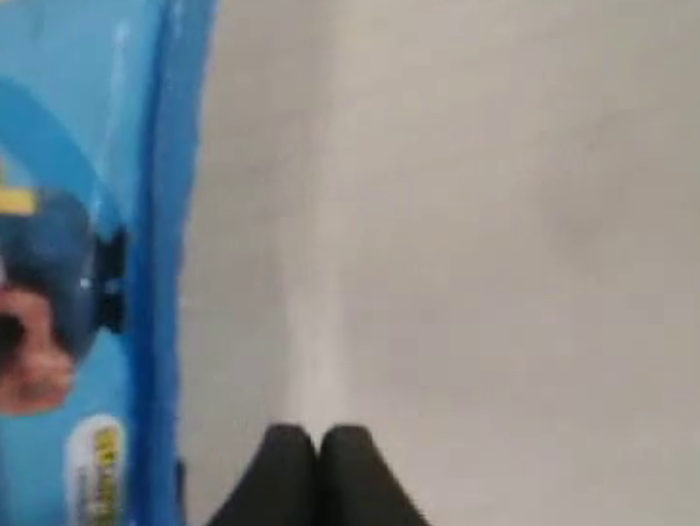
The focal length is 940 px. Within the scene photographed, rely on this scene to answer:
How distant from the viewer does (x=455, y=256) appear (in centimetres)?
12.9

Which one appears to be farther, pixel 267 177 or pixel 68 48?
pixel 267 177

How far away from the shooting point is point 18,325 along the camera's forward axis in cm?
10.1

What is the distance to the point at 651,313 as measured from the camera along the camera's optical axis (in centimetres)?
12.8

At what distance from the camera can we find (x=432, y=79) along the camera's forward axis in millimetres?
123

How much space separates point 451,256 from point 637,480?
41 millimetres

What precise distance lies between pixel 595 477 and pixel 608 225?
36 mm

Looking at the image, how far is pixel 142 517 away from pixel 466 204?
0.189 ft

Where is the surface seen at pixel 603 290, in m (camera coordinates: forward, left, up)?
(0.128, -0.033, -0.004)

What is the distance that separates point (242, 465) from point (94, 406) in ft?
0.13

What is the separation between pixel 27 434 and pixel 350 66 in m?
0.06

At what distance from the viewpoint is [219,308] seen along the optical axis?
135mm

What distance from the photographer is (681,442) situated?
13.3 centimetres

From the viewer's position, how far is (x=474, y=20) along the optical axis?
12.0cm

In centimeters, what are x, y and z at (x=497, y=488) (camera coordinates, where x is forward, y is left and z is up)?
(13.8, -2.1, -3.2)

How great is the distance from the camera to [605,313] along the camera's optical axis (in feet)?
0.42

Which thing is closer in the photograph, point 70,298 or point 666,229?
point 70,298

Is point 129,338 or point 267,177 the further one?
point 267,177

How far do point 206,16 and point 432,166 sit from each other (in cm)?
3.7

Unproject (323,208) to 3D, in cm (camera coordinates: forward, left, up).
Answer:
(12.9, 0.4, 0.7)

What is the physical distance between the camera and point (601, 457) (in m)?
0.14
